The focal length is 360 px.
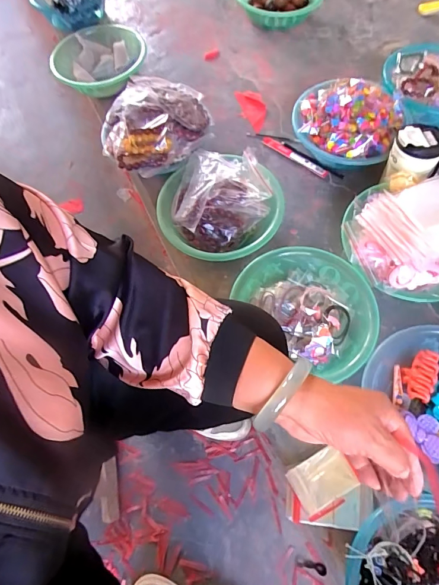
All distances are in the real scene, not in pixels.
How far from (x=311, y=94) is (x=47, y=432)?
81.5 centimetres

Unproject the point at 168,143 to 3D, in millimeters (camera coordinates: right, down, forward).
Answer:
(-103, -304, 735)

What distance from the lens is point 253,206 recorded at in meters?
0.701

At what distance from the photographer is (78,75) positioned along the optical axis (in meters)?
0.960

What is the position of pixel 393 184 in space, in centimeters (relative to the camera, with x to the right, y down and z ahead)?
(31.1, -19.4, 64.6)

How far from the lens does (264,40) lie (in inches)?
40.80

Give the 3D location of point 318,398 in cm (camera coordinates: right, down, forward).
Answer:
(8.0, 8.6, 29.0)

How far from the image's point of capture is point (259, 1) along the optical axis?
3.528 feet

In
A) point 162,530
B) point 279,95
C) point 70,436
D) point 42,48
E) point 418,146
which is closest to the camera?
point 70,436

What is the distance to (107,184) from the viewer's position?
111.7 centimetres

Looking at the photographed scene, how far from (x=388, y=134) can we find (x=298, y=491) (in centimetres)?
67.6

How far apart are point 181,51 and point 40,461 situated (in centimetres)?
117.8

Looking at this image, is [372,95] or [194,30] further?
[194,30]

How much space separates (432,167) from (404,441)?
54.9 centimetres

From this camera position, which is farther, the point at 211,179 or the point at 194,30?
the point at 194,30

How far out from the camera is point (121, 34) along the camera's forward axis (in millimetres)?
1003

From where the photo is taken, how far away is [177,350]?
1.041ft

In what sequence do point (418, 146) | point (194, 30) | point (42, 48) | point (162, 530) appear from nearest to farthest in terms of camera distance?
point (418, 146) < point (162, 530) < point (194, 30) < point (42, 48)

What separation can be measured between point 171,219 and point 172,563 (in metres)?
0.646

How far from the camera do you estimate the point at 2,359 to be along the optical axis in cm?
23.6

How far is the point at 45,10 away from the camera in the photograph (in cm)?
107.8

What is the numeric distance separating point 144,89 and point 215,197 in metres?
0.296

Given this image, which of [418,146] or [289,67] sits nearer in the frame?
[418,146]
